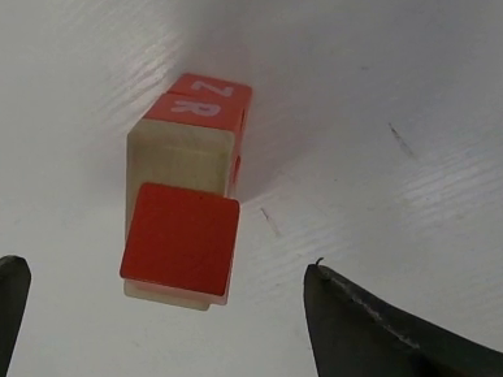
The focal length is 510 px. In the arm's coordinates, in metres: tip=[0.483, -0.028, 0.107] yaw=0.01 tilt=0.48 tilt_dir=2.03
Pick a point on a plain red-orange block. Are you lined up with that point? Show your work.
Plain red-orange block: at (185, 229)
Where the gripper would land: (162, 272)
Gap right in the picture ≈ 0.005 m
Gap up in the picture ≈ 0.012 m
Picture right, in the arm's axes = (cos(yaw), sin(yaw)) = (cos(0.01), sin(0.01)) = (1.000, 0.010)
Picture up, in the arm's axes = (-sin(yaw), cos(yaw)) = (-0.010, 1.000)
Move = gap right × picture right + gap up × picture up = 0.005 × (1.000, 0.010) + 0.012 × (-0.010, 1.000) = (0.005, 0.012) m
Goal = tip + move = (0.483, -0.028) + (0.005, 0.012) = (0.488, -0.016) m
Length of the move = √(0.005² + 0.012²) = 0.013 m
Lined up (within 0.02 m)? 0.013 < 0.02, so yes
